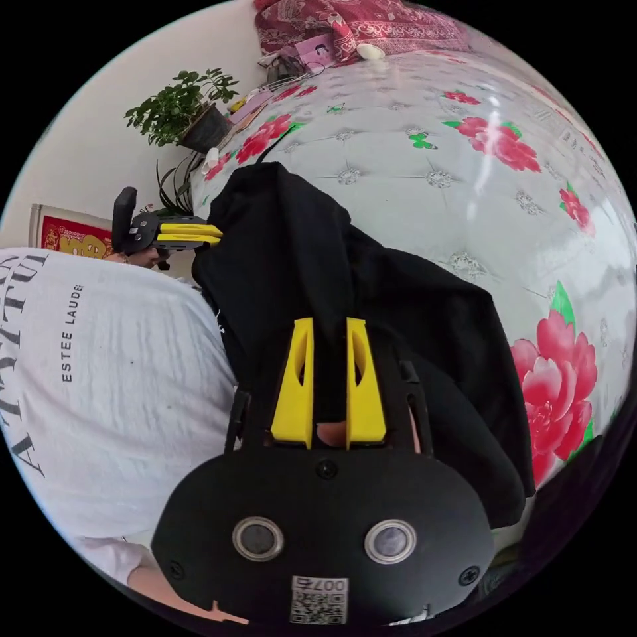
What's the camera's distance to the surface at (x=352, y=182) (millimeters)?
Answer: Somewhere near 218 millimeters.
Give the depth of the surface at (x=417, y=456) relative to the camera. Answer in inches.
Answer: 1.7 inches.
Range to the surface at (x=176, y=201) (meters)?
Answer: Around 0.737 meters.
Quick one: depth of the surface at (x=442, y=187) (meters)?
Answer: The surface at (x=442, y=187) sits about 0.164 meters away.
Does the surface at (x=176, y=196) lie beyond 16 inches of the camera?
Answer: Yep.
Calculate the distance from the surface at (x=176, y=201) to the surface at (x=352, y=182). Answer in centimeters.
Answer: Roughly 114.0 centimeters in a straight line.
